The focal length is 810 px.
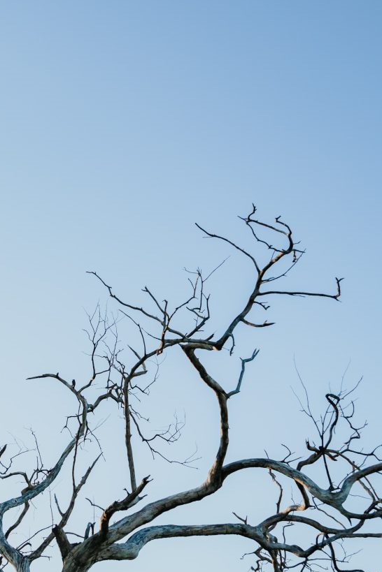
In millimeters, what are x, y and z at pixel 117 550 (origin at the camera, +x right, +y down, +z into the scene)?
(-914, 3344, 9806)

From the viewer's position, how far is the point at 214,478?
10.2 meters

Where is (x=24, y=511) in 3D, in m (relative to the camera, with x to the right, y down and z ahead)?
(-2.51, 3.44, 11.78)

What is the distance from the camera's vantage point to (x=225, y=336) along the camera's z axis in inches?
424

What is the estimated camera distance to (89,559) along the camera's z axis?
9766 mm

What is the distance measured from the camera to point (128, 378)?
11842 mm

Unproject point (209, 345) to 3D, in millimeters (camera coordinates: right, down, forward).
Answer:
(234, 844, 10698)

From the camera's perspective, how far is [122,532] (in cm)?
984

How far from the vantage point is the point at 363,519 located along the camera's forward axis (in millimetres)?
10454

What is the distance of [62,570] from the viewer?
383 inches

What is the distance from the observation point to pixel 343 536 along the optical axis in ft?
34.0

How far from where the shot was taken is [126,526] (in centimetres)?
990
